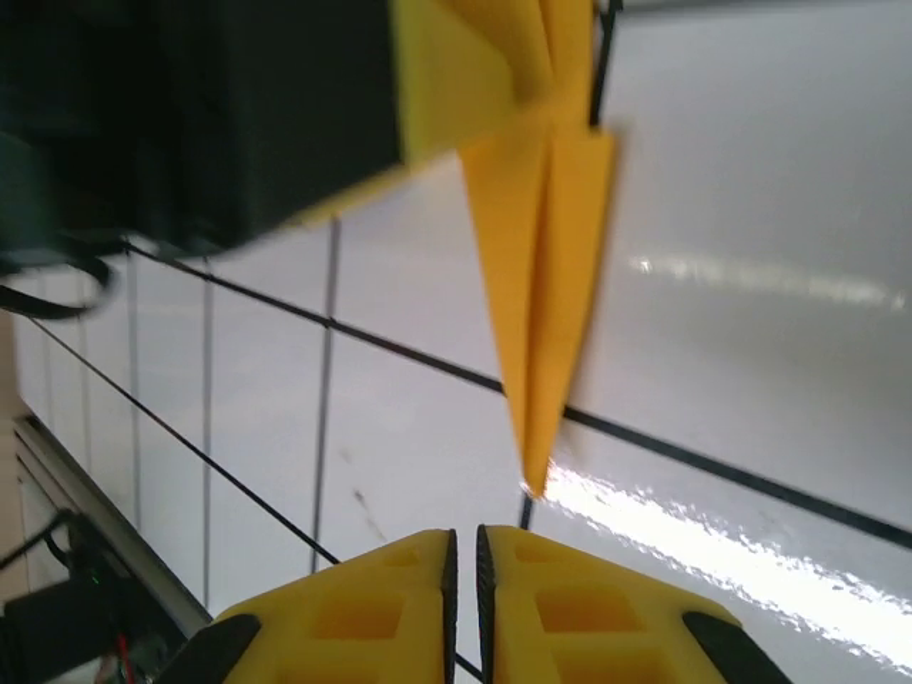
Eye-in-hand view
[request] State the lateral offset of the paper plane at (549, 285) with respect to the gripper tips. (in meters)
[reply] Something like 0.022 meters to the right.
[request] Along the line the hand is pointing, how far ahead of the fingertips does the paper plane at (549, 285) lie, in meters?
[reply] The paper plane at (549, 285): 0.072 meters.
